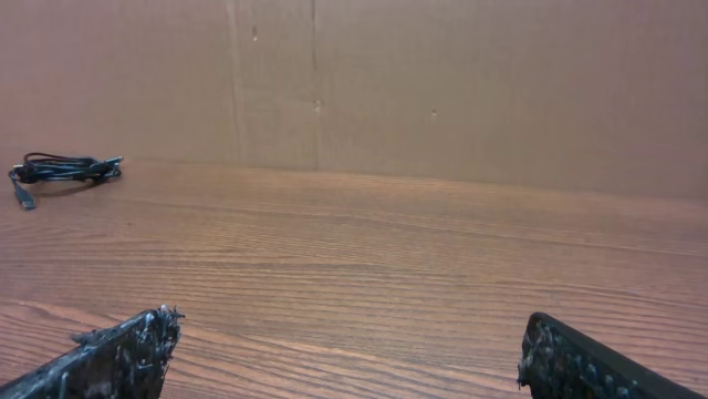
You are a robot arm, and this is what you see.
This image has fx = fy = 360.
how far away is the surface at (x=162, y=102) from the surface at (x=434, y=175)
About 19.8 inches.
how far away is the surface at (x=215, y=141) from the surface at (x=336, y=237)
About 13.5 inches.
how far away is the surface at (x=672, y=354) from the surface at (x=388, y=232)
About 11.3 inches.
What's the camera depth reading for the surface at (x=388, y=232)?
Around 18.2 inches.
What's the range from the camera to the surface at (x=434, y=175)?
Looks like 23.8 inches.
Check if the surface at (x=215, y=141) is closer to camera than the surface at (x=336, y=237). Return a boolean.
false
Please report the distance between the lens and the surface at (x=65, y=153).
28.7 inches from the camera.
